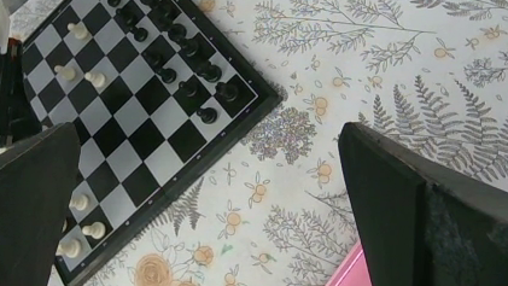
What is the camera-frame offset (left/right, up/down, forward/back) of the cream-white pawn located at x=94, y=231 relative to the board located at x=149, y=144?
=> 2.1 inches to the left, 3.4 inches down and 0.2 inches back.
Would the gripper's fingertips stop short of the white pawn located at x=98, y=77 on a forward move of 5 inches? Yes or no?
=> Yes.
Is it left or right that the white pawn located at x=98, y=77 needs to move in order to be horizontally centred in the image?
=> Right.
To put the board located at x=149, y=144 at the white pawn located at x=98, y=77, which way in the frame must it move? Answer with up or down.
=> Up.
